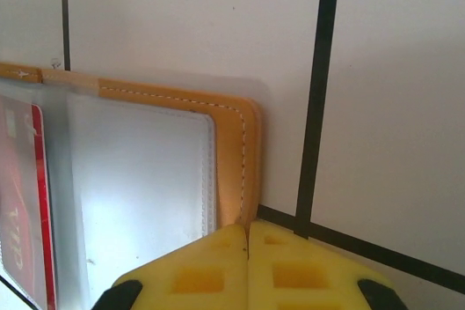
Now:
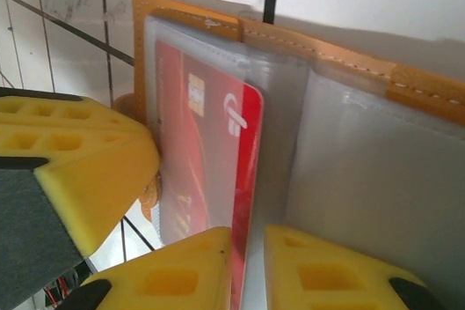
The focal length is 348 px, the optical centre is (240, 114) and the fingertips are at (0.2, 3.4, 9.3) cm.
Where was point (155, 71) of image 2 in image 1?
out of view
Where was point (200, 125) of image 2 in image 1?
[15, 145]
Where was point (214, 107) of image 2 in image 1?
[20, 127]
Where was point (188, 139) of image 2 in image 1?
[10, 161]
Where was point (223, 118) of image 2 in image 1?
[25, 133]
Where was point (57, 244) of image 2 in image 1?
out of view
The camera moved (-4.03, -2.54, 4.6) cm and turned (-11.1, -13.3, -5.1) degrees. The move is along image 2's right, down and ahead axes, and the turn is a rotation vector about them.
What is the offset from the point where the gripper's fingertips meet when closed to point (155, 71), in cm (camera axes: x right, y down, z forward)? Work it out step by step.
Same point in image 1: out of view, so can't triangulate
Depth by eye ≈ 11.7 cm
Right of the camera = (x − centre x) × depth / focal length = (155 − 240) × 11.7 / 348 = -2.9 cm
Down from the camera = (y − centre y) × depth / focal length = (71 − 114) × 11.7 / 348 = -1.4 cm
From the fingertips = (right, down, depth) − fingertips = (-2.9, -1.4, 11.7) − (0.2, 3.4, 9.3) = (-3.1, -4.8, 2.4) cm
Between the fingers? no
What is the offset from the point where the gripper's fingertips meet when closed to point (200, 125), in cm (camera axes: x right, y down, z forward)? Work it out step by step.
Same point in image 1: (15, 145)
Lens distortion: small
Corrected for the turn = (15, 145) rotated by (11.1, 13.3, 5.1) degrees = (116, 63)
Parallax in x = 116 − 200 = -84 px
Pixels from centre = 116 − 240 = -124 px
Depth = (focal length × move right − pixels from centre × move ahead) / parallax = (348 × (-4.03) − (-124) × 4.6) / (-84) = (-1402.44 − (-570.4)) / (-84) = -832.04 / (-84) = 9.9 cm
Right of the camera = (x − centre x) × depth / focal length = (200 − 240) × 9.9 / 348 = -1.1 cm
Down from the camera = (y − centre y) × depth / focal length = (125 − 114) × 9.9 / 348 = 0.3 cm
From the fingertips = (right, down, depth) − fingertips = (-1.1, 0.3, 9.9) − (0.2, 3.4, 9.3) = (-1.3, -3.1, 0.6) cm
Between the fingers? no
